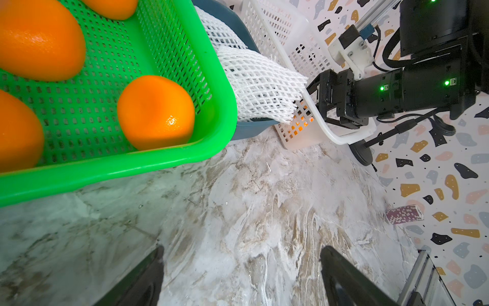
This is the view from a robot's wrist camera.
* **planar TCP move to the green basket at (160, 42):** left: 106 millimeters / up: 113 millimeters
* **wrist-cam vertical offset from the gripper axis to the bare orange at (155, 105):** up: 58 millimeters
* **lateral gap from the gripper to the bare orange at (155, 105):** left: 77 millimeters
